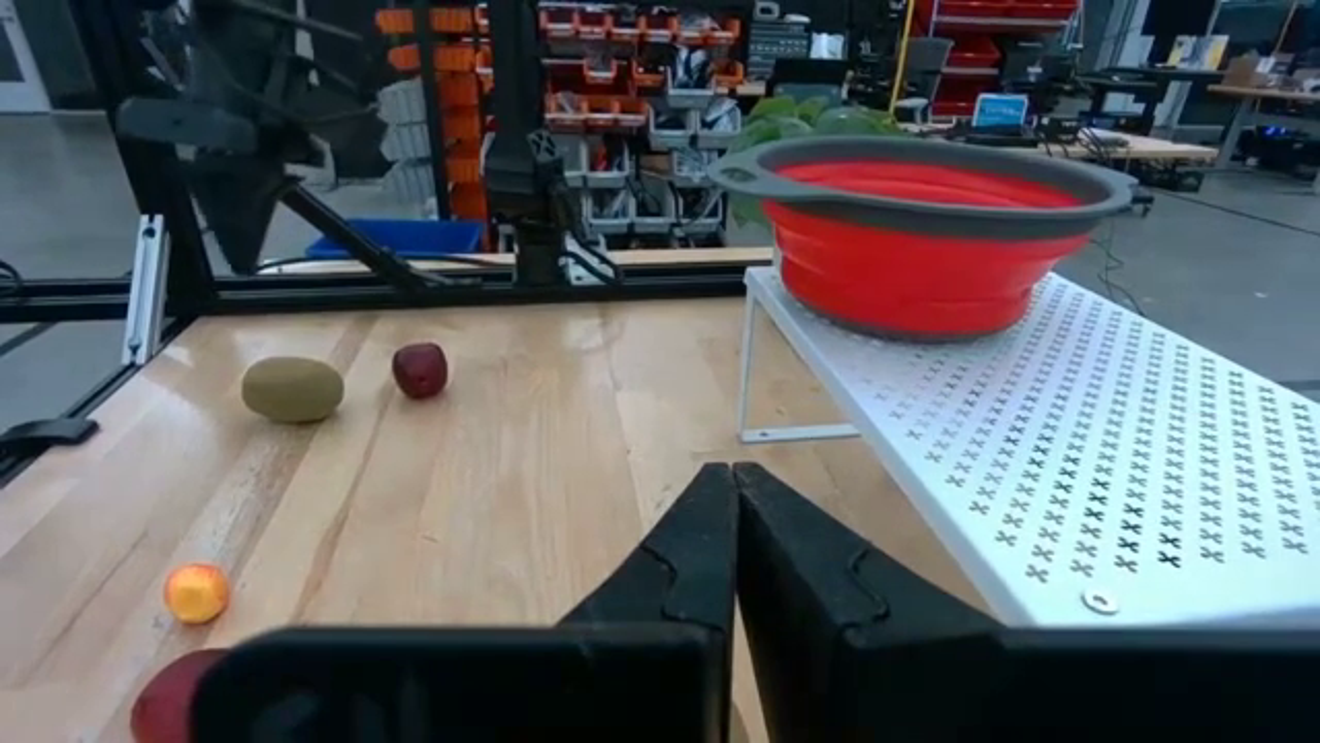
Looking at this image, is the smooth olive-green oval fruit at (291, 384) too wide for a gripper whose fingers open to 3 centimeters?
Yes
From the viewpoint of the camera, is the smooth olive-green oval fruit at (291, 384) to the right or left of the white perforated stand at (1102, 461)?
left
If the smooth olive-green oval fruit at (291, 384) stays put, does the white perforated stand at (1102, 461) need a nudge closer to the camera or farther from the camera to meet it?
farther
